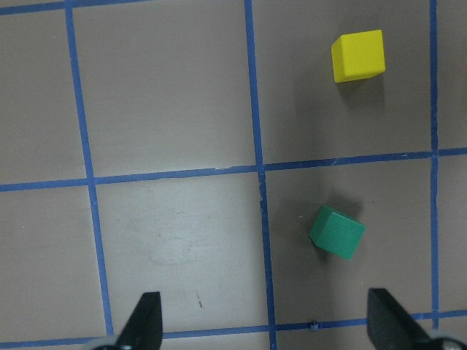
<question>Determine whether the green cube @ (336, 232) is wider than 30 mm. Answer yes or no.</question>
<answer>yes</answer>
<question>I want to know how far the green cube @ (336, 232) is from the yellow cube @ (357, 52). Measure in mm.</question>
<answer>225</answer>
<question>the depth at the yellow cube @ (357, 52)? Measure in mm.</question>
<answer>411</answer>
